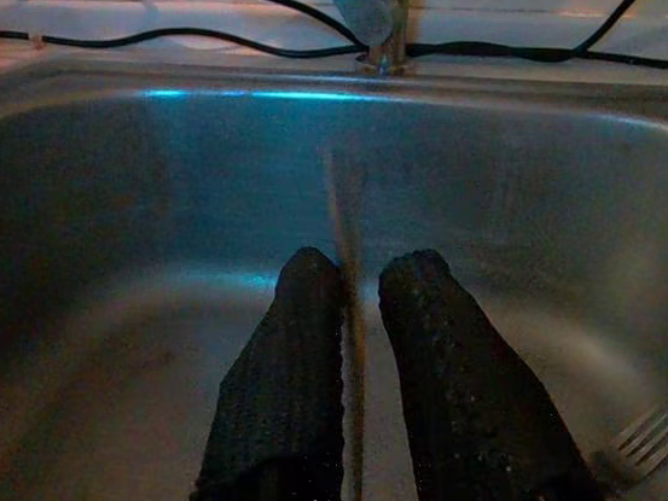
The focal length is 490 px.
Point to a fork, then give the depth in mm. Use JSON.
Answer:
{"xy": [644, 437], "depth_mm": 297}

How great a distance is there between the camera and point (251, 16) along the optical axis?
0.384m

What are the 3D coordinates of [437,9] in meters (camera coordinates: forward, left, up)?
(0.372, -0.083, 0.192)

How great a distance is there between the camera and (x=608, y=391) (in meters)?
0.325

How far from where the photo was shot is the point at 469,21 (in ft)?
1.205

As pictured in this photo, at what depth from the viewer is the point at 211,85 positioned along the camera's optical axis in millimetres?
335

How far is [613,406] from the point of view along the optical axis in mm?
318

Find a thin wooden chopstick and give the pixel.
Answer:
[343,227]

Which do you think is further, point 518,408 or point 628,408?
point 628,408

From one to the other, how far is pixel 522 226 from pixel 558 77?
11.2 cm

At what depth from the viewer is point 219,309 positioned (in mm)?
389

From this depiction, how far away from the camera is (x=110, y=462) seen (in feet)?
0.973

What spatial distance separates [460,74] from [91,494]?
0.364 m

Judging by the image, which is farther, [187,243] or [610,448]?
[187,243]

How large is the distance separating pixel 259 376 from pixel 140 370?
319 millimetres

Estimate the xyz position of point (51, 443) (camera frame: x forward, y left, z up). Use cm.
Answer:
(30.3, 17.7, -12.1)

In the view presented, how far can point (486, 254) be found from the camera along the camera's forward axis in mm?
359

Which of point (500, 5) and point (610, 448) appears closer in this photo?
point (610, 448)

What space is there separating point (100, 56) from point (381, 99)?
234 mm
